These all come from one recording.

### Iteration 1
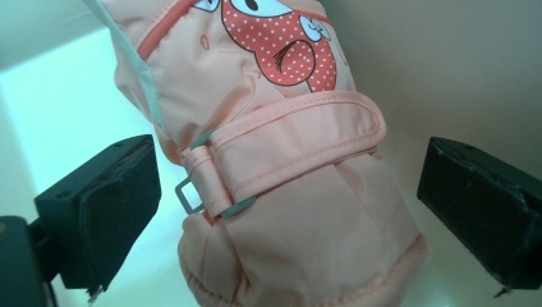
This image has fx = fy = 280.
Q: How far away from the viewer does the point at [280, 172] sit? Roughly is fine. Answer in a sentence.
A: The point at [280, 172] sits 3 inches from the camera.

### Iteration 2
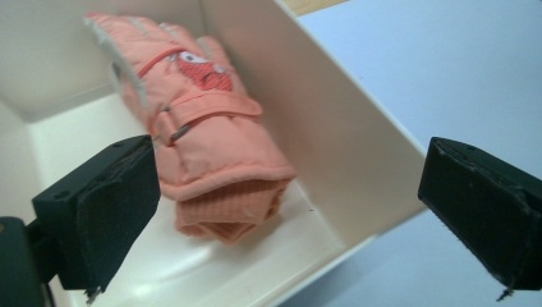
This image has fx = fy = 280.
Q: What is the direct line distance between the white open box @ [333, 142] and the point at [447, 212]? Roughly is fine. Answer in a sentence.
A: The point at [447, 212] lies at a distance from the white open box @ [333, 142] of about 4 inches.
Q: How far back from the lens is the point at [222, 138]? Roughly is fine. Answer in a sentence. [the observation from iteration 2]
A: The photo places the point at [222, 138] at a depth of 7 inches.
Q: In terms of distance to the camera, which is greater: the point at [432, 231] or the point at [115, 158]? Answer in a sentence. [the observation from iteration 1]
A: Of the point at [432, 231] and the point at [115, 158], the one farther from the camera is the point at [432, 231].
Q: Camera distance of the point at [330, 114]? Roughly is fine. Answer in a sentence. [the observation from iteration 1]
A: From where the picture was taken, the point at [330, 114] is about 3 inches away.
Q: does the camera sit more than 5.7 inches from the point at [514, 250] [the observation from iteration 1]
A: No.
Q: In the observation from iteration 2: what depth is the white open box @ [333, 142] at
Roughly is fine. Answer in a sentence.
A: The distance from the camera to the white open box @ [333, 142] comes out to 7 inches.
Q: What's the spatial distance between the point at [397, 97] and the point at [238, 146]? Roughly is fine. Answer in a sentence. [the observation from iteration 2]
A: As the crow flies, the point at [397, 97] to the point at [238, 146] is 9 inches.
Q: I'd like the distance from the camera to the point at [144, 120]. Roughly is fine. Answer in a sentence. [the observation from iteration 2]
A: In camera coordinates, the point at [144, 120] has a depth of 8 inches.
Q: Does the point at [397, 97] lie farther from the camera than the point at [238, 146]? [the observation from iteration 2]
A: Yes.
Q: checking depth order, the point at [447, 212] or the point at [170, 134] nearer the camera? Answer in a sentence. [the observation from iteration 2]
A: Depth-wise, of the point at [447, 212] and the point at [170, 134], the nearer is the point at [447, 212].
